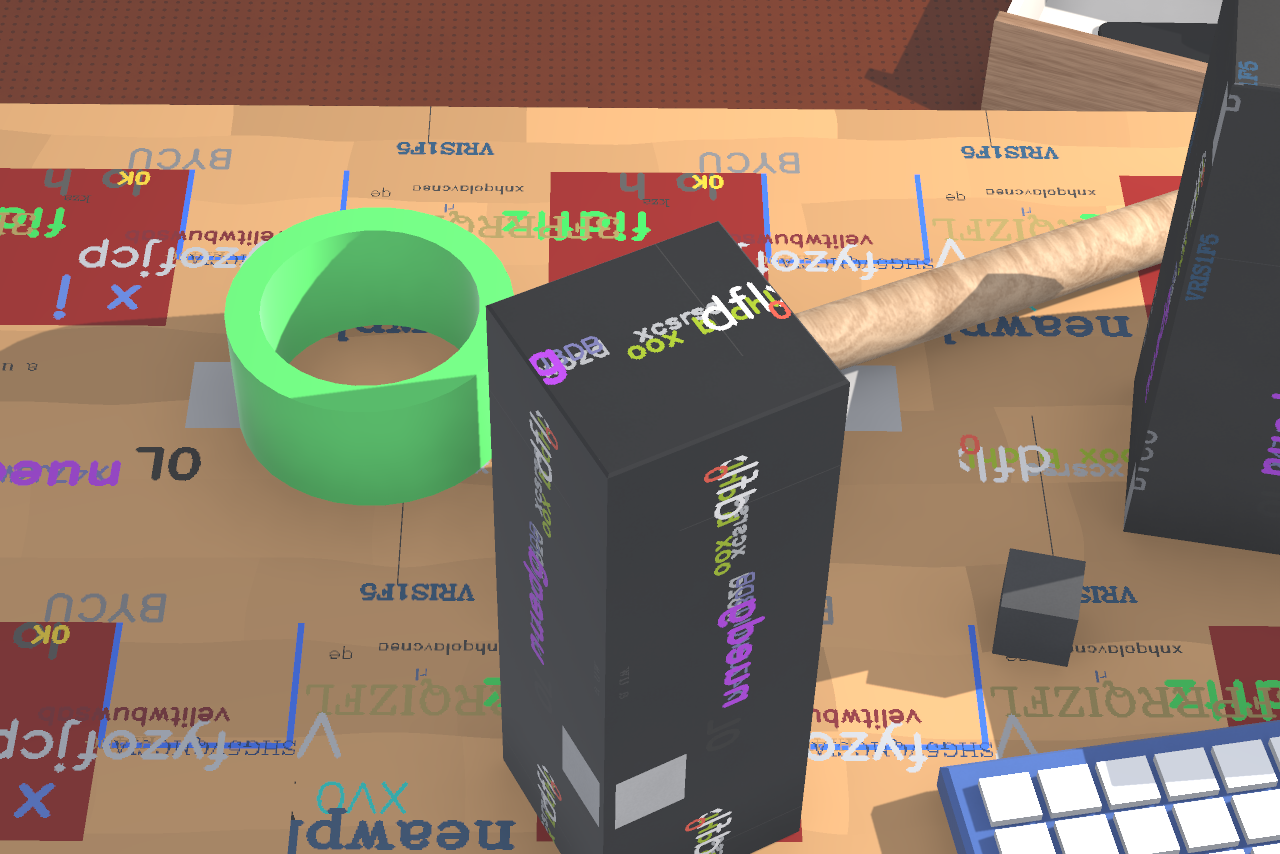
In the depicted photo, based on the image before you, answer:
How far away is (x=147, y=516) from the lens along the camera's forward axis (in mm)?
887

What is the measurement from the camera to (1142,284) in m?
0.972

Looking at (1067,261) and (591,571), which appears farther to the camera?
(1067,261)

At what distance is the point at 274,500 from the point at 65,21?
1242 millimetres

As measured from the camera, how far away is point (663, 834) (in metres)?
0.763

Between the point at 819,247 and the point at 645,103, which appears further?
the point at 645,103

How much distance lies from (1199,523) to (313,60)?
125.9cm

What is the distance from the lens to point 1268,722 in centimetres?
82.0

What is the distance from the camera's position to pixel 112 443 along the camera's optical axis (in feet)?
2.983

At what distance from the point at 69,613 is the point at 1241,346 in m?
0.394

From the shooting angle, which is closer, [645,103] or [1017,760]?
[1017,760]

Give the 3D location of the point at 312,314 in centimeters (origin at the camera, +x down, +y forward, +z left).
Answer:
(-4.1, 93.4, 11.9)

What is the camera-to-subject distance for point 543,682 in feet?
2.447

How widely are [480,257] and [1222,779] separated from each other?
31.1 centimetres

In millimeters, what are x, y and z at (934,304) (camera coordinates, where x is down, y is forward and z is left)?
(-44, 931, -107)

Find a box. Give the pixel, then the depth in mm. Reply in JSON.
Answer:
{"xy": [661, 547], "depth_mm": 661}

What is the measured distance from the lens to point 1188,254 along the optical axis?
79.7cm

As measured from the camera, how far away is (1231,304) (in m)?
0.802
